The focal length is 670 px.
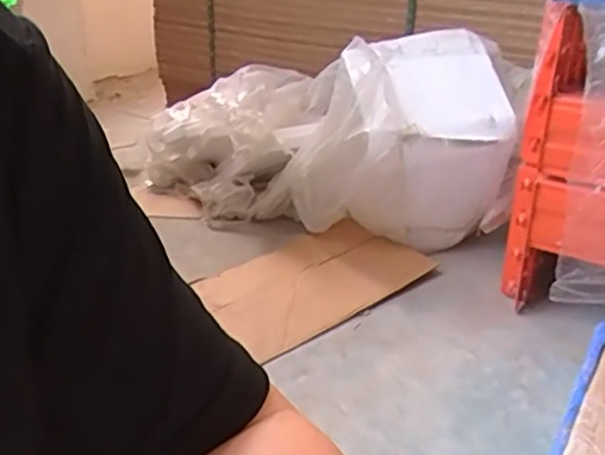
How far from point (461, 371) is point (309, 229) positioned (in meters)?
0.531

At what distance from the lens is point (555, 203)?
3.764ft

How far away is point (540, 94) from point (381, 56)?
0.406 m

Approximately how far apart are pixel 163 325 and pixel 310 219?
4.122ft

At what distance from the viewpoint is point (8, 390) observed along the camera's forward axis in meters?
0.240

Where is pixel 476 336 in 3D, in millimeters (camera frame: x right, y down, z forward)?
(330, 206, 1274)

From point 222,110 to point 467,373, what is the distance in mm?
846

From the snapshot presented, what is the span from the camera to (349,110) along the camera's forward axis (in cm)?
139.8

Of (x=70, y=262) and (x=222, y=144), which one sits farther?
(x=222, y=144)

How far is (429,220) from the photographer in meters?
1.477

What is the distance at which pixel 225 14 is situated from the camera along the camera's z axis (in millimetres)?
1901

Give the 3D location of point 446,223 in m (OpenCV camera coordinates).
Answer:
(0.313, -0.009, 1.467)

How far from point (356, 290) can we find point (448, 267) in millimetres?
218

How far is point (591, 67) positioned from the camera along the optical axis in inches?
39.03

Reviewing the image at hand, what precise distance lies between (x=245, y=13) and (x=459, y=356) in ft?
3.752

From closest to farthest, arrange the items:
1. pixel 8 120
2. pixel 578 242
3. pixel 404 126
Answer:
pixel 8 120 < pixel 578 242 < pixel 404 126

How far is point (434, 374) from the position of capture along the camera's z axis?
1.142 metres

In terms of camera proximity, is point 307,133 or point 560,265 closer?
point 560,265

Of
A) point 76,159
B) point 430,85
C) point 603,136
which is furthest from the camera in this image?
point 430,85

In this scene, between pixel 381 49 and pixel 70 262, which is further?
pixel 381 49

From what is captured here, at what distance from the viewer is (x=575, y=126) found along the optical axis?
1032 millimetres

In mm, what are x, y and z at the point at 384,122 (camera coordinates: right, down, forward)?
(163, -210, 1342)

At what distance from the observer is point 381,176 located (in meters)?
1.365
